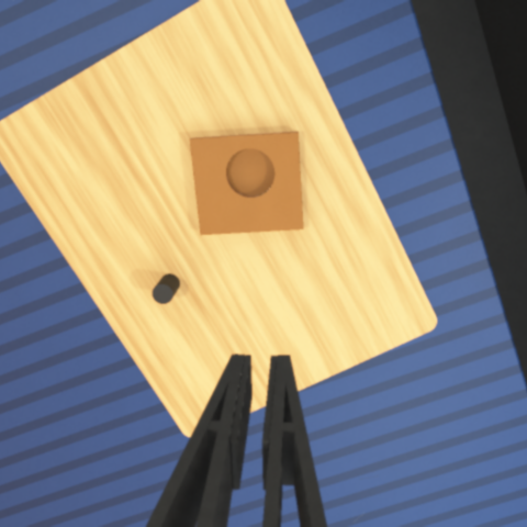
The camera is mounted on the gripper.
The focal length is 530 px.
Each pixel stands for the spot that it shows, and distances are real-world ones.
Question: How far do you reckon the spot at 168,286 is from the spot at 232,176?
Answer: around 4.3 in

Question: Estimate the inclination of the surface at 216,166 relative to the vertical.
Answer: around 90 degrees

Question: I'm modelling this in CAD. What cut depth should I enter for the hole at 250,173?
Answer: around 0.4 in

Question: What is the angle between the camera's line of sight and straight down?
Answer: around 18 degrees

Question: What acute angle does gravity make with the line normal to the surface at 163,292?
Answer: around 1 degree

